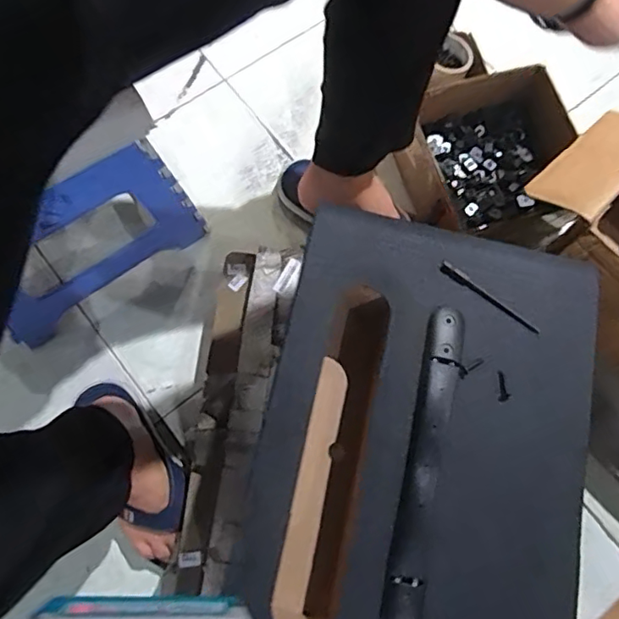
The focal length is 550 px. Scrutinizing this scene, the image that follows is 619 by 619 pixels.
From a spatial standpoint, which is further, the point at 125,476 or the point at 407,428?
the point at 125,476

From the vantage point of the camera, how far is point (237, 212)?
0.888m

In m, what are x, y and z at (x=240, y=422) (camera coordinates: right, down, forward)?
(-0.085, 0.139, 0.684)

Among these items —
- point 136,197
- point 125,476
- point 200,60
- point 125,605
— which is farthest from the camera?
point 200,60

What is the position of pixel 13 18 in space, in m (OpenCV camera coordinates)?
(-0.192, -0.189, 0.365)

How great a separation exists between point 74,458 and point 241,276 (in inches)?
12.16

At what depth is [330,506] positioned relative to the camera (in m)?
0.491

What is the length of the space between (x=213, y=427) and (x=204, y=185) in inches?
16.05

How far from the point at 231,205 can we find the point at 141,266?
0.170m

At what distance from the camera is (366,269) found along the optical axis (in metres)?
0.473

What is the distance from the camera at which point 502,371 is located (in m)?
0.450

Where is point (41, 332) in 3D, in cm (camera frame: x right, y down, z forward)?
(-38.4, 3.2, 80.9)

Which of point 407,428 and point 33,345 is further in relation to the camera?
point 33,345

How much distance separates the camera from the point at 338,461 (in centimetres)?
50.3

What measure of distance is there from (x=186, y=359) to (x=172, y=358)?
21 mm

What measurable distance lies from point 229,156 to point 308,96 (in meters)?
0.168

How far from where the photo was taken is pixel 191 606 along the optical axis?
305mm

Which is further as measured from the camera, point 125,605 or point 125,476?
point 125,476

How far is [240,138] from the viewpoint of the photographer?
36.36 inches

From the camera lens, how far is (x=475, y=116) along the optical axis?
0.884 m

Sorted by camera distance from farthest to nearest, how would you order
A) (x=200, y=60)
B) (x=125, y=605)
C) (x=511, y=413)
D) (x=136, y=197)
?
(x=200, y=60), (x=136, y=197), (x=511, y=413), (x=125, y=605)

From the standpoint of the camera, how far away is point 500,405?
1.453 feet

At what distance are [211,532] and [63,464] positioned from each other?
0.189 metres
